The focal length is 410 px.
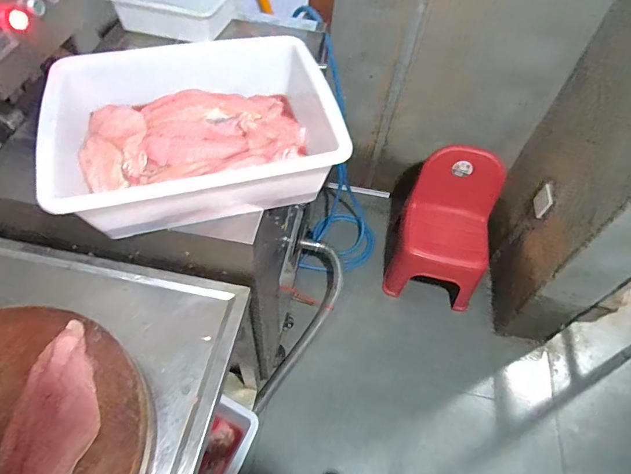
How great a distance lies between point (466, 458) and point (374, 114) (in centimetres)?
130.5

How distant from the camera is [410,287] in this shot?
5.450 feet

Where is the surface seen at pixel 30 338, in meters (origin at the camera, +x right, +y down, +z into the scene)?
(-0.431, 0.153, 0.616)

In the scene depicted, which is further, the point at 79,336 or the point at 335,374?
the point at 335,374

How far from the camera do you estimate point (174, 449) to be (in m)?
0.62

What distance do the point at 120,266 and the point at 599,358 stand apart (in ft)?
5.91

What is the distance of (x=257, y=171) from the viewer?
63.4 cm

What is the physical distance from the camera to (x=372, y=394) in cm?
148.9

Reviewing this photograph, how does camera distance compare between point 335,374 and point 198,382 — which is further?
point 335,374

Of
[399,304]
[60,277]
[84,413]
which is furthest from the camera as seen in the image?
[399,304]

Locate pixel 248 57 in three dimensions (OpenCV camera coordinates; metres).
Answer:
(-0.141, -0.376, 0.855)

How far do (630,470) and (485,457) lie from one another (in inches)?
22.59

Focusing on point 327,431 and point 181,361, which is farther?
point 327,431

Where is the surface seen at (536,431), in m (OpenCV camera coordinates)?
(0.791, 0.696, 1.460)

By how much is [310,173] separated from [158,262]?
1.189 ft

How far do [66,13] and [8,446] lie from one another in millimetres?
783

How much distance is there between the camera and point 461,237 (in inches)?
63.40

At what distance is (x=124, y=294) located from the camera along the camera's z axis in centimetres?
76.0

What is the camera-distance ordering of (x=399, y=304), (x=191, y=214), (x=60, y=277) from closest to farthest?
(x=191, y=214) → (x=60, y=277) → (x=399, y=304)

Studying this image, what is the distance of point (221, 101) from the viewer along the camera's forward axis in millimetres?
800

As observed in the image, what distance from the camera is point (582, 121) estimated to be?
1.29m

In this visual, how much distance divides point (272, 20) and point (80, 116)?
64.6 cm

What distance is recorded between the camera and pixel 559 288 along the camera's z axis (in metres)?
1.31
